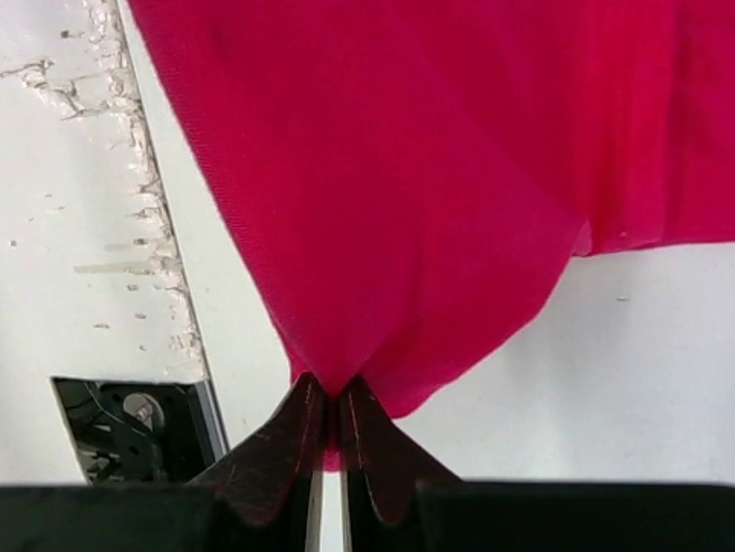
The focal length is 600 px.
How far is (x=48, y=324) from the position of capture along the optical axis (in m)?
0.369

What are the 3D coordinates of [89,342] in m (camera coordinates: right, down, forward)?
(-0.174, 0.041, 0.364)

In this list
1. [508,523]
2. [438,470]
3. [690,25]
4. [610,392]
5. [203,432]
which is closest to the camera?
[508,523]

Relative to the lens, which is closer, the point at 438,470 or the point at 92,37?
the point at 438,470

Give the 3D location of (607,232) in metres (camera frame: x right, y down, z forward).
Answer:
(0.096, -0.017, 0.247)

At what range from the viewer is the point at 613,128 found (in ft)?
0.764

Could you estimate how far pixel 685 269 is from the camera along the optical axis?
0.254 metres

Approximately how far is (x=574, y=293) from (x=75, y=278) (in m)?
0.277

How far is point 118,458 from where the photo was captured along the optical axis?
381 millimetres

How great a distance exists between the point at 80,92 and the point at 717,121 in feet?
0.950

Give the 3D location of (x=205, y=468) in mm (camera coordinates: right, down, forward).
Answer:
(-23, 28, 83)

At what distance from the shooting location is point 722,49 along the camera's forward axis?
0.713 feet

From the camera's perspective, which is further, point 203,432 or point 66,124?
point 203,432

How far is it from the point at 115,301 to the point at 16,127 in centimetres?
11.0

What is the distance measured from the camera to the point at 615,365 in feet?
0.905

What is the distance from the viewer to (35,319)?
37.1 cm

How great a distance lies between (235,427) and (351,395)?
0.829ft

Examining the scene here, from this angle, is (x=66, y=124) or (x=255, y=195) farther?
(x=66, y=124)

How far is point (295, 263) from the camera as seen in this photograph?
13.9 cm

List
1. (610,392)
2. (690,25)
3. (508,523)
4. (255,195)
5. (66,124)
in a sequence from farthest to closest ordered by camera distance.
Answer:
(66,124) → (610,392) → (690,25) → (255,195) → (508,523)

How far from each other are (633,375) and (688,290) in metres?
0.045

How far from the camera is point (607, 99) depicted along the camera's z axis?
230 millimetres

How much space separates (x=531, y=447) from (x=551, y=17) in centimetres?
19.6
